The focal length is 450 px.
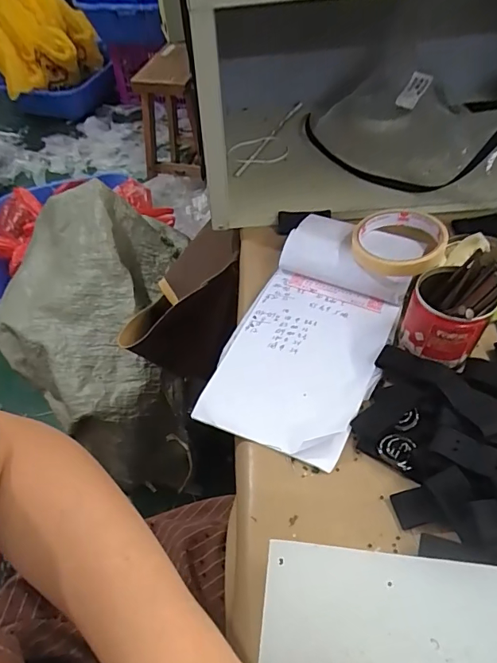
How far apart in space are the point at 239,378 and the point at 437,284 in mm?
195

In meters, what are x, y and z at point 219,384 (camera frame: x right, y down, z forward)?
(-0.027, 0.049, 0.406)

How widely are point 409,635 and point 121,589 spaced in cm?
16.5

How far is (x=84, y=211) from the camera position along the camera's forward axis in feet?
3.08

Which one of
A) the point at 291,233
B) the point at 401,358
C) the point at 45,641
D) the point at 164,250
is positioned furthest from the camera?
the point at 164,250

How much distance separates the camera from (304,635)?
24.5 centimetres

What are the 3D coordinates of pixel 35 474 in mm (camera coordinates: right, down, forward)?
(-127, 86, 260)

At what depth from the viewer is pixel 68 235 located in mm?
975

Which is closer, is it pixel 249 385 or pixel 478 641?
pixel 478 641

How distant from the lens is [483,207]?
58.6 centimetres

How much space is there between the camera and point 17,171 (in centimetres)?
248.1

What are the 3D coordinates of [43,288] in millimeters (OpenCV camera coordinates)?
(-427, -86, 948)

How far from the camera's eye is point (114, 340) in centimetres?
85.5

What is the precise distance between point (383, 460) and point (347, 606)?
12.5 centimetres

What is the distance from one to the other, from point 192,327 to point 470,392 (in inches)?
17.27

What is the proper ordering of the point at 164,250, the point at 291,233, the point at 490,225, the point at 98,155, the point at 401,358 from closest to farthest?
the point at 401,358 < the point at 291,233 < the point at 490,225 < the point at 164,250 < the point at 98,155

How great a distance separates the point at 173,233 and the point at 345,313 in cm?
70.9

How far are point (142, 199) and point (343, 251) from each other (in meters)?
1.27

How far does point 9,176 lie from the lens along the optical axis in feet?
7.95

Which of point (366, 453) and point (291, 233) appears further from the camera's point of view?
point (291, 233)

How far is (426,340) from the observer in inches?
15.46

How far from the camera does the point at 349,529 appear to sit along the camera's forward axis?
0.32 m
